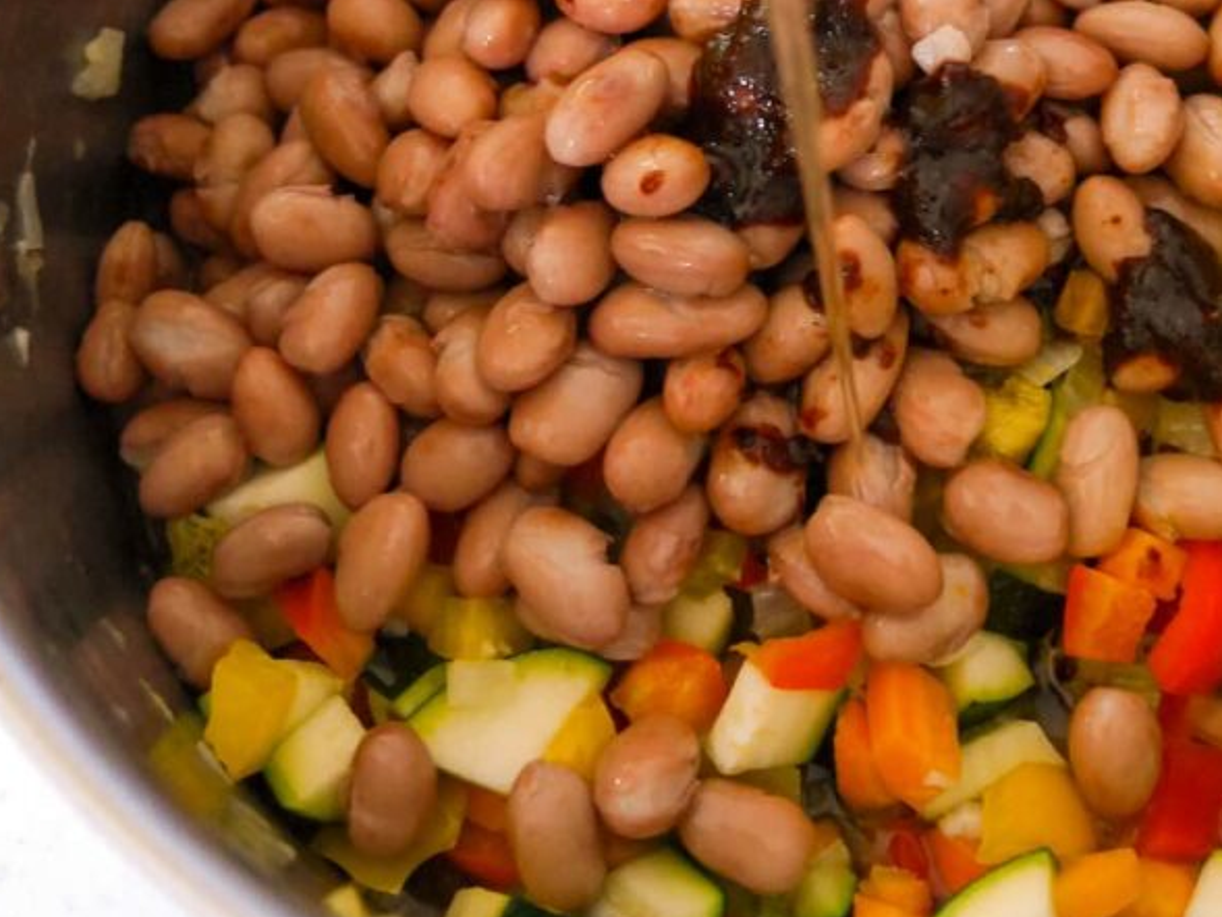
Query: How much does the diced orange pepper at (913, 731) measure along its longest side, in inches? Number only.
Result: 0.6
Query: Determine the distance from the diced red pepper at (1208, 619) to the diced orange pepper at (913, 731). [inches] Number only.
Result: 1.3
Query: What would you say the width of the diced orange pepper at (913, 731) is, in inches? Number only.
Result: 0.4
